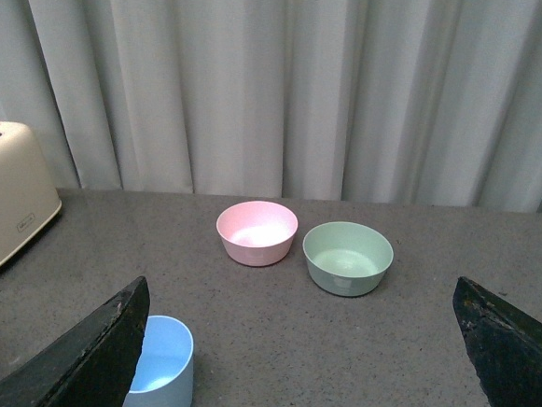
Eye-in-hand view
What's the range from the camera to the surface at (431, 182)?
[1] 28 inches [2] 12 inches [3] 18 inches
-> 1
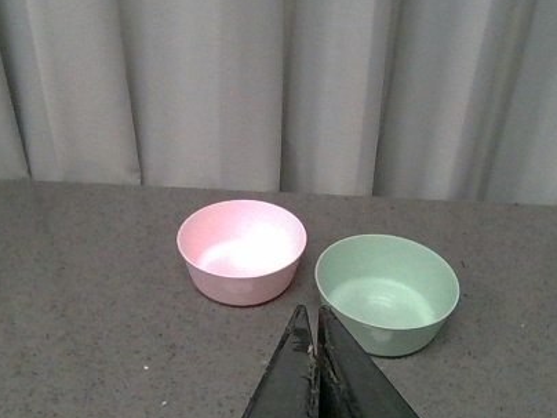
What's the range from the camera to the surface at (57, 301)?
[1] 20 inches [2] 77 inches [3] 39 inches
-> 1
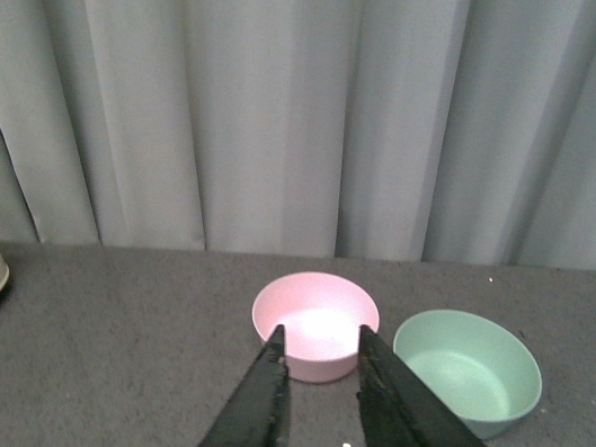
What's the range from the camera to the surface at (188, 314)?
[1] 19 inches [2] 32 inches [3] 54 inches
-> 1
